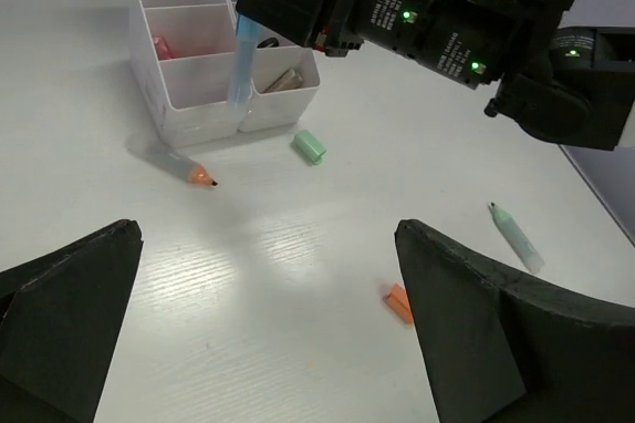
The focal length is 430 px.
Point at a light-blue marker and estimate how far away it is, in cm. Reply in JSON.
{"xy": [248, 29], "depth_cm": 37.0}
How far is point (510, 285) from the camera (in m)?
0.086
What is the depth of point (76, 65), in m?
0.500
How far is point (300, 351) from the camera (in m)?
0.414
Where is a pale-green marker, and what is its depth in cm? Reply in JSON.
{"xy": [516, 237], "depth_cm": 58.0}
